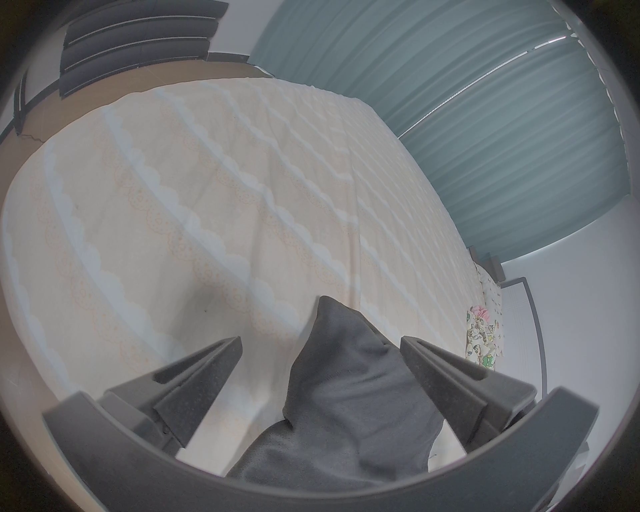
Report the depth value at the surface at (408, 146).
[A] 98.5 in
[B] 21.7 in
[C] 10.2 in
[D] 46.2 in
D
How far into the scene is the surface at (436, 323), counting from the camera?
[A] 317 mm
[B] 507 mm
A
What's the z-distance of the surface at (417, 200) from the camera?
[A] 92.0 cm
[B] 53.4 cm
B
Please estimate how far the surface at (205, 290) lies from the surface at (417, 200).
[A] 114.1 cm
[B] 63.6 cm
B
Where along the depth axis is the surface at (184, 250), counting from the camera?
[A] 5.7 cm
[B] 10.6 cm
B
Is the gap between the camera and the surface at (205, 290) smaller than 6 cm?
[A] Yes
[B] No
B
